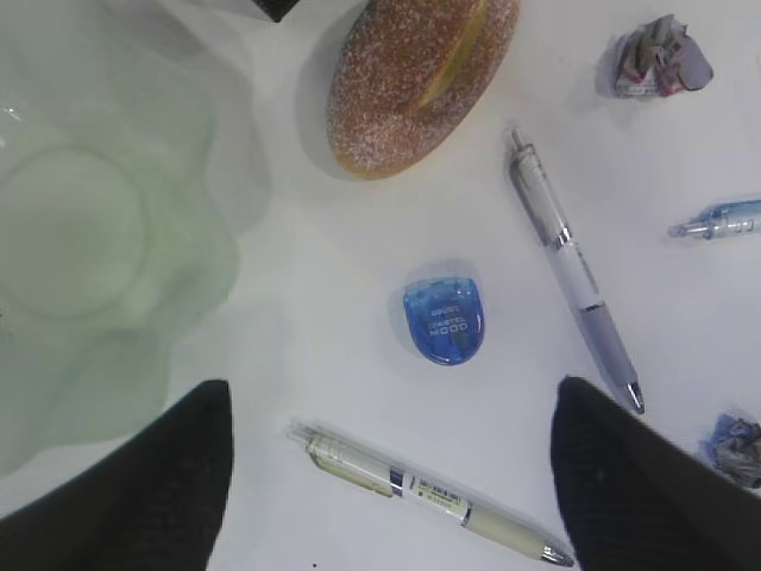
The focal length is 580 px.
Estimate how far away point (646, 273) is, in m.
0.285
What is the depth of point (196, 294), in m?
0.303
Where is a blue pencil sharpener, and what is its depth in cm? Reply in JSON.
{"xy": [444, 320], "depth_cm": 27.3}
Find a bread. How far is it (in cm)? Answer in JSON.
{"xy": [420, 83], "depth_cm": 24.1}
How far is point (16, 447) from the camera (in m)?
0.310
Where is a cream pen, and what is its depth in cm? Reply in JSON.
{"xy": [429, 493], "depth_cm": 28.2}
